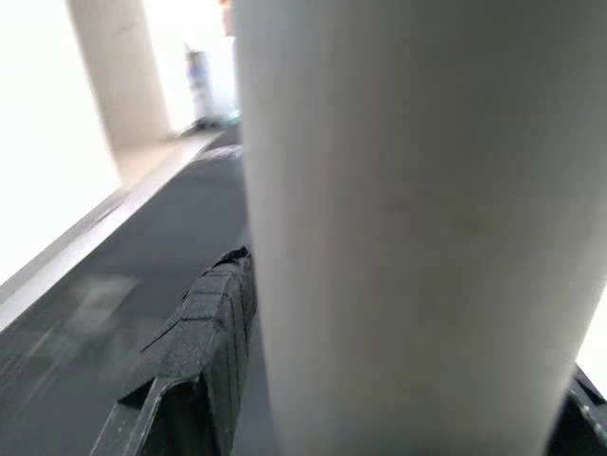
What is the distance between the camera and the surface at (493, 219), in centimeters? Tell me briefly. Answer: The surface at (493, 219) has a depth from the camera of 4.3 centimeters.
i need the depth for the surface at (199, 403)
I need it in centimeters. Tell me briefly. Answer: The z-distance from the camera to the surface at (199, 403) is 6.1 centimeters.
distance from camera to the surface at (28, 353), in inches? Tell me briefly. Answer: The surface at (28, 353) appears at a camera distance of 11.1 inches.
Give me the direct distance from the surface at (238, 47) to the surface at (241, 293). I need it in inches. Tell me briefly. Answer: The distance separating the surface at (238, 47) and the surface at (241, 293) is roughly 2.0 inches.
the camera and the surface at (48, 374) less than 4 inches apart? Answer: No.
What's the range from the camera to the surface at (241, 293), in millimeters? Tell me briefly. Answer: Measured from the camera, the surface at (241, 293) is 82 millimeters away.
